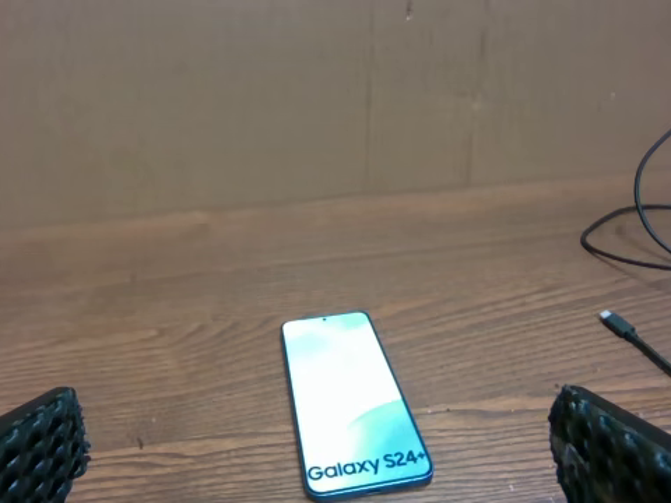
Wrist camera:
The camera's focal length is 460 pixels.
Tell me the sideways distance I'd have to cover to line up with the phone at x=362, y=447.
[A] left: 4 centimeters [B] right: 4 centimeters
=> B
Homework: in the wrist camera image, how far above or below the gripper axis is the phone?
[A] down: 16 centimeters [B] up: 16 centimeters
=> A
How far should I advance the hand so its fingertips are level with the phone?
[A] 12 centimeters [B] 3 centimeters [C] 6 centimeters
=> A
